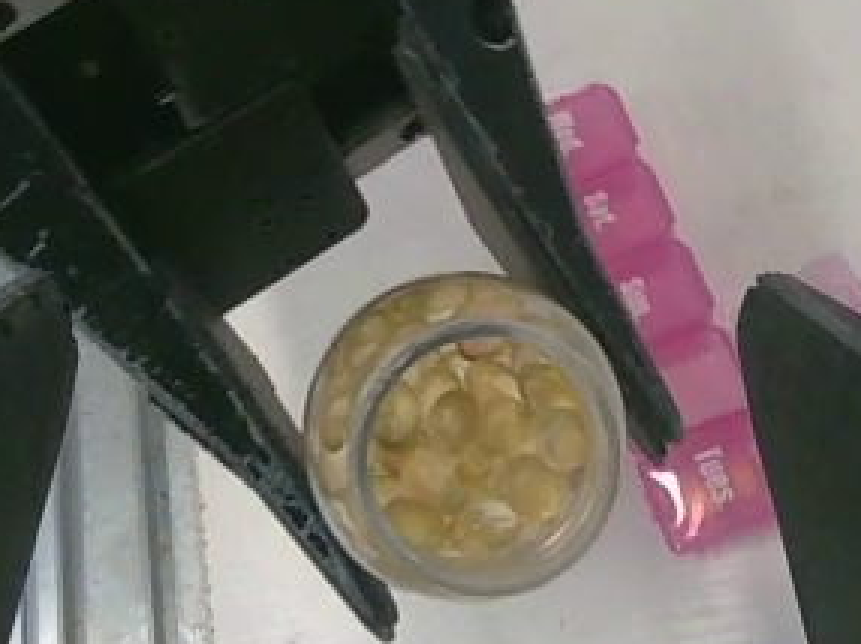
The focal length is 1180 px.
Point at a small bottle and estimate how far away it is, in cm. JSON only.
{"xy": [465, 404], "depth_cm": 15.9}
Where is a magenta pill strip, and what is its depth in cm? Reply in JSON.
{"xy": [705, 495], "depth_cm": 31.6}
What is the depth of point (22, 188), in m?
0.178
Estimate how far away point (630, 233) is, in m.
0.352
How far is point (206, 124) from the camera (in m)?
0.212
